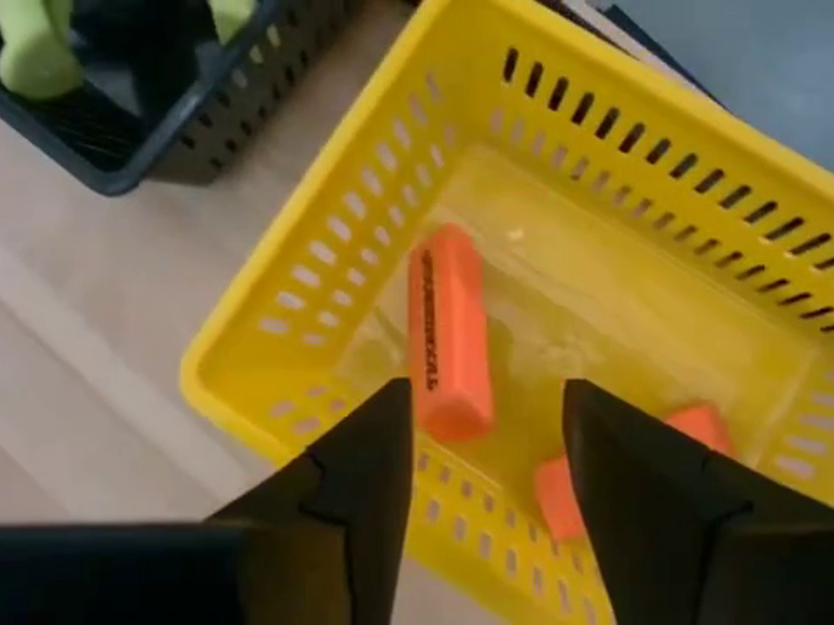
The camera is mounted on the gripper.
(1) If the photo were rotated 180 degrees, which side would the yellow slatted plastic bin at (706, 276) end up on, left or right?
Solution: Left
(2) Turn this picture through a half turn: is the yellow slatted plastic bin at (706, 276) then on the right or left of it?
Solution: Left
